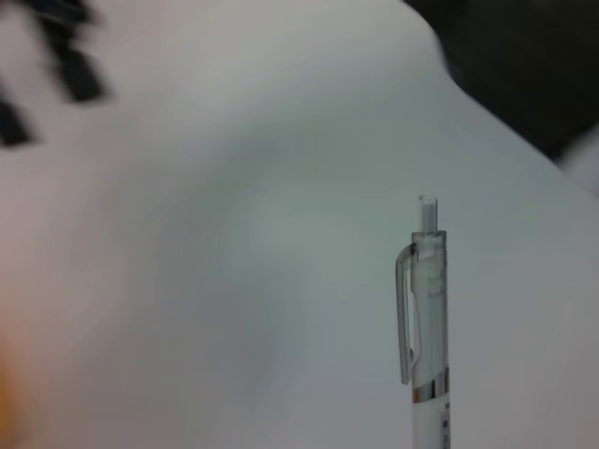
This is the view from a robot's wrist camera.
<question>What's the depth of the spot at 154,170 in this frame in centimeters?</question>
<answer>29.5 centimeters.</answer>
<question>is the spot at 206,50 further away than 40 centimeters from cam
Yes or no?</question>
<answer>No.</answer>
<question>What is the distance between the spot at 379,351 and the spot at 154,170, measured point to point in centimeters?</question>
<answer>14.4 centimeters.</answer>
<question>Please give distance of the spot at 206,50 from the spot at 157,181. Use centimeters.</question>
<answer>7.5 centimeters.</answer>
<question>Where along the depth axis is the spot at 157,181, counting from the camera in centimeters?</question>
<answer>29.4 centimeters.</answer>
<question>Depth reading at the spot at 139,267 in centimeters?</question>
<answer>28.5 centimeters.</answer>
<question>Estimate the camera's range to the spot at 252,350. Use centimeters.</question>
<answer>26.9 centimeters.</answer>
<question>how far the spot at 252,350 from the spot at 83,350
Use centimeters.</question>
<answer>8.3 centimeters.</answer>
